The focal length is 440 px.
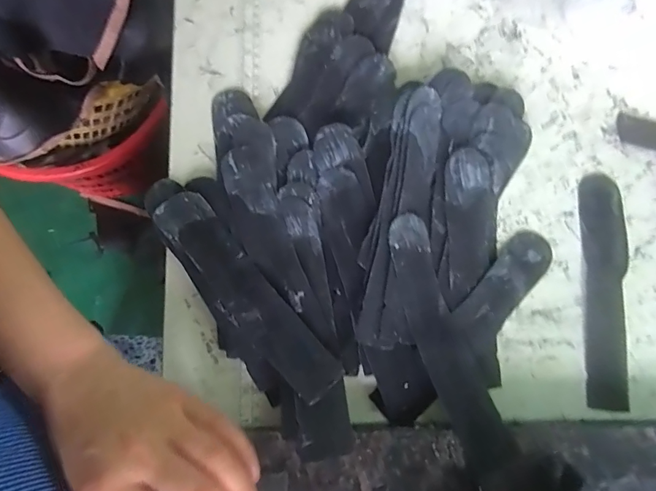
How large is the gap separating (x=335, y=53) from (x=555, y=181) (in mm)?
213

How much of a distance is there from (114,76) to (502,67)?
601 mm

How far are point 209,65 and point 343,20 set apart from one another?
123 mm

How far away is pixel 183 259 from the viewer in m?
0.329

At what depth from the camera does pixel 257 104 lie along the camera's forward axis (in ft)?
1.218

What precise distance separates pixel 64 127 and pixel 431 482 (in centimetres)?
69.2

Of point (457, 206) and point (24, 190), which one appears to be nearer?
point (457, 206)

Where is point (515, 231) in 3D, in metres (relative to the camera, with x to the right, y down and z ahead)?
(0.153, -0.011, 0.356)

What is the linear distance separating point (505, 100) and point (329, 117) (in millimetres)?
146

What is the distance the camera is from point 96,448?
0.244 metres

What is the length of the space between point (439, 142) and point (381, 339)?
16.8 cm

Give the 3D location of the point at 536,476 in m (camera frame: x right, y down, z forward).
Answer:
(0.139, 0.155, 0.292)

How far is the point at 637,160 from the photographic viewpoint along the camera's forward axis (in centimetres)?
36.9

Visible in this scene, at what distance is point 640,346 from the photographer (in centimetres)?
33.8

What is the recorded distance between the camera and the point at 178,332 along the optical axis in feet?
1.093

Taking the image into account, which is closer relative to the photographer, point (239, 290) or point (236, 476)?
point (236, 476)

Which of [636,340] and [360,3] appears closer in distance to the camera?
[636,340]

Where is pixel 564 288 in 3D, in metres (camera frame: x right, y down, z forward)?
(0.189, 0.034, 0.348)

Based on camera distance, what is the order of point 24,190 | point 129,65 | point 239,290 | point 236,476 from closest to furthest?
1. point 236,476
2. point 239,290
3. point 129,65
4. point 24,190

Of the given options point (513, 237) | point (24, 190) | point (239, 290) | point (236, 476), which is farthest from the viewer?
point (24, 190)

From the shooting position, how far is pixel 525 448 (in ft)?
0.983

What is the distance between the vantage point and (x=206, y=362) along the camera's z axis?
1.080 feet

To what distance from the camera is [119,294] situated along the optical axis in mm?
1113
